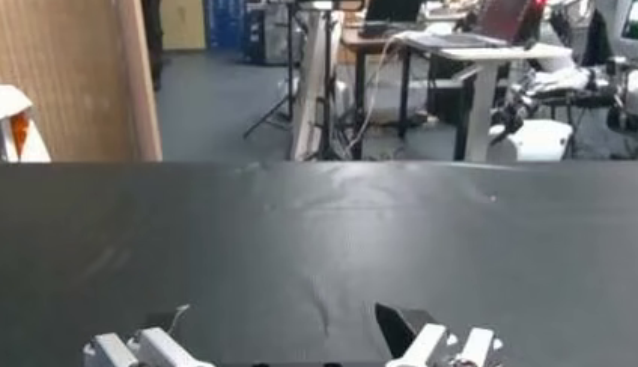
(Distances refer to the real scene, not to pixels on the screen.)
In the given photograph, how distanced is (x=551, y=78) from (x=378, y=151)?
1.428m

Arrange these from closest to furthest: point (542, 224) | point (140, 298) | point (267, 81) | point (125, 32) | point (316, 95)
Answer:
1. point (140, 298)
2. point (542, 224)
3. point (125, 32)
4. point (316, 95)
5. point (267, 81)

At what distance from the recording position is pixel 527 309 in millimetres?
361

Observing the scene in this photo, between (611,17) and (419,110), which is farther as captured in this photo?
(419,110)

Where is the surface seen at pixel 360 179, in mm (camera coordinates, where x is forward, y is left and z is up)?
(572, -45, 4)

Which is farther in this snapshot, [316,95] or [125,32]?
[316,95]

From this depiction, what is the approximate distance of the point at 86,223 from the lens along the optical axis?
464 millimetres

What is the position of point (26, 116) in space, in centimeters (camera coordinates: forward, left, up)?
(119.8, 75.4, 17.4)

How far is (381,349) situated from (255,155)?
2.888 metres

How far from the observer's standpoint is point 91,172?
23.26 inches

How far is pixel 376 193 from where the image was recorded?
0.541 metres

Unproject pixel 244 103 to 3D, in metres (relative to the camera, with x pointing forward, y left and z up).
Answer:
(4.365, 0.670, 0.711)

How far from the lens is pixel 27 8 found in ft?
5.456

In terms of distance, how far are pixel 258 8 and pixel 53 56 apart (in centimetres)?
463.6

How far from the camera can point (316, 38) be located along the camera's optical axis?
2.442m

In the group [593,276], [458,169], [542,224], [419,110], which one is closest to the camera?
[593,276]

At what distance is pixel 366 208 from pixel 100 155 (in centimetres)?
176.2

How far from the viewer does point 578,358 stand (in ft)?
1.037

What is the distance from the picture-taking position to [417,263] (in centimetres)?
41.2

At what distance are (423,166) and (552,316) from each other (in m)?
0.286

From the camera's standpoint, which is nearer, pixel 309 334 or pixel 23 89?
pixel 309 334

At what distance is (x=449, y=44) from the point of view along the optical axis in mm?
1643

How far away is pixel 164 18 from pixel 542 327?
22.261ft
